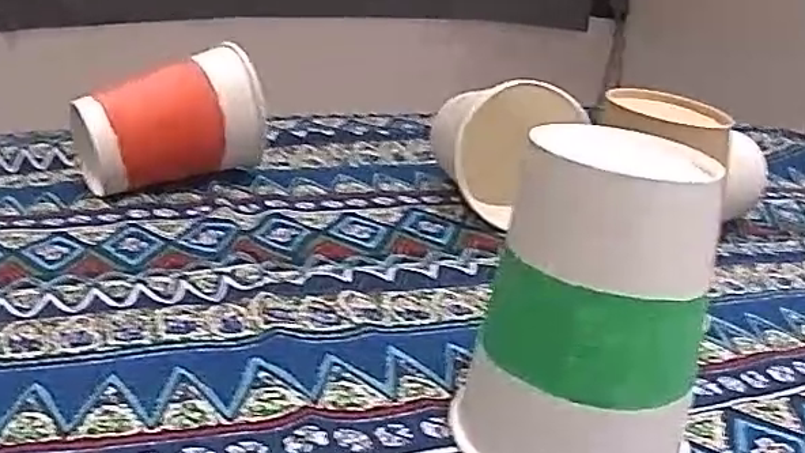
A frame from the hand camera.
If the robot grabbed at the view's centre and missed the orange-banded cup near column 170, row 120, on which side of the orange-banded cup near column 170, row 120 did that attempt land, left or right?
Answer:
right
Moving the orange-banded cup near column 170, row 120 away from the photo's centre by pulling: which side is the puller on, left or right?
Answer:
left
